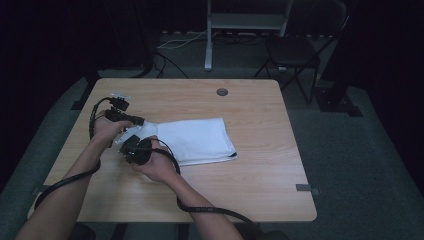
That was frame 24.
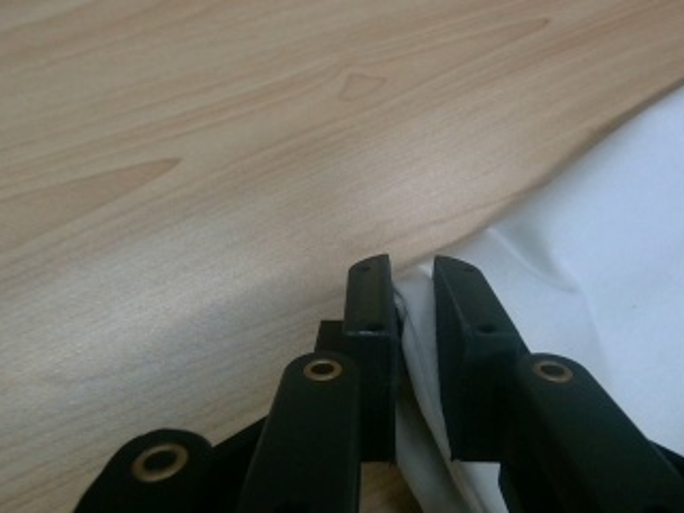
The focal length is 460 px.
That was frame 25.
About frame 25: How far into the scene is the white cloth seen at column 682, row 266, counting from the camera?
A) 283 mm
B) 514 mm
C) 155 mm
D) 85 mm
C) 155 mm
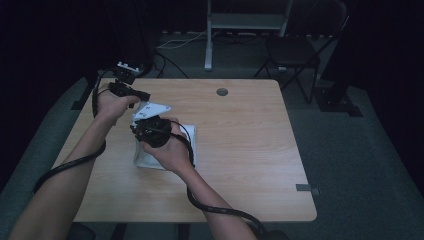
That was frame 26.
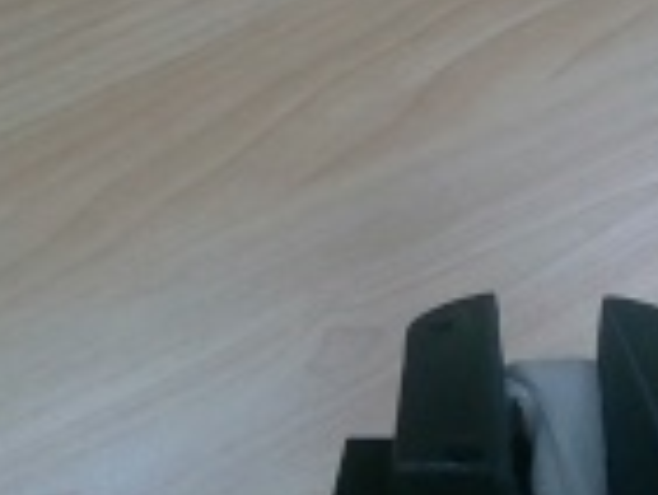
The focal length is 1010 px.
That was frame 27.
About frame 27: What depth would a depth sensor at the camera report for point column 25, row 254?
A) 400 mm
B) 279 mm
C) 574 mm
B) 279 mm
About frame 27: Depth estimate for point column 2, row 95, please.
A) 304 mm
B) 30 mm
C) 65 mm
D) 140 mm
A) 304 mm
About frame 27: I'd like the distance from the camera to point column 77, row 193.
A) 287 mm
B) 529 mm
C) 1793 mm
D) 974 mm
A) 287 mm
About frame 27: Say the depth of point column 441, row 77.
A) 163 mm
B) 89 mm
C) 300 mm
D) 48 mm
C) 300 mm
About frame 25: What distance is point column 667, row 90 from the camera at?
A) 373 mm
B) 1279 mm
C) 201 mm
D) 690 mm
C) 201 mm
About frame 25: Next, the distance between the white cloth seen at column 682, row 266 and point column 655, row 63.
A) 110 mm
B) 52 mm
A) 110 mm
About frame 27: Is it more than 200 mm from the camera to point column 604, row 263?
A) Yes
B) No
A) Yes
